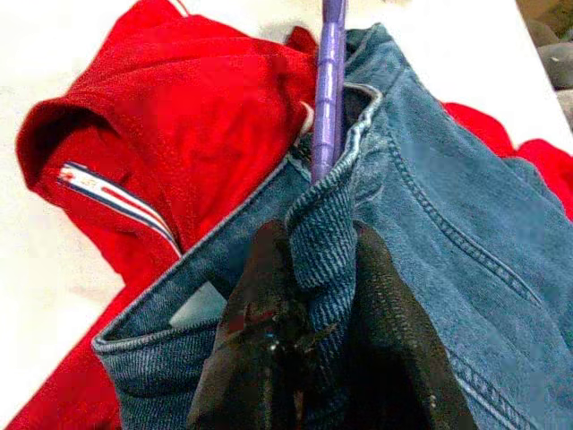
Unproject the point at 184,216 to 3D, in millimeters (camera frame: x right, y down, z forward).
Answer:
(-39, 3, 148)

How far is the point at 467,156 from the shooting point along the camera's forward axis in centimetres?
21.3

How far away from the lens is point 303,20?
0.29m

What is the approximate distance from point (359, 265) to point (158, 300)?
3.54 inches

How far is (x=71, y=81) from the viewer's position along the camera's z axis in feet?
0.61

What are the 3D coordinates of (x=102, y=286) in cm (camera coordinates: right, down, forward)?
(-7.6, 3.3, 15.4)

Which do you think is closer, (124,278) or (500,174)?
(124,278)

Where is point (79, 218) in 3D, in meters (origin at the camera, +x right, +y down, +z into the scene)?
(-0.088, 0.004, 0.159)

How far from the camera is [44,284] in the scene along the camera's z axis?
0.478 feet

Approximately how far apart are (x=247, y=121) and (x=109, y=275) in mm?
95

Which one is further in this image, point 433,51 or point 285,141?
point 433,51

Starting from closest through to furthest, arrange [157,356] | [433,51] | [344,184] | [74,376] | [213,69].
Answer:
[344,184], [157,356], [74,376], [213,69], [433,51]

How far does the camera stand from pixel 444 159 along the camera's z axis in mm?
207

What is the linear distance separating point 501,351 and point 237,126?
0.15 m

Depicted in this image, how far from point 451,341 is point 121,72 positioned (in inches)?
6.81

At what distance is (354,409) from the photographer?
0.06 m

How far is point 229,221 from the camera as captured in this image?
0.511ft

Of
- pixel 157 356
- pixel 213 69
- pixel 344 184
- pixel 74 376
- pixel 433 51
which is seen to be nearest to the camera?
pixel 344 184

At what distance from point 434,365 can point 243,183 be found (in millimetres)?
126

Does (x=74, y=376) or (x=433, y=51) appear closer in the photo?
(x=74, y=376)

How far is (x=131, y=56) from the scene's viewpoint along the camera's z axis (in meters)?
0.17

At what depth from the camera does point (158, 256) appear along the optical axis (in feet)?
0.47

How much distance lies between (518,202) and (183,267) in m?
0.20
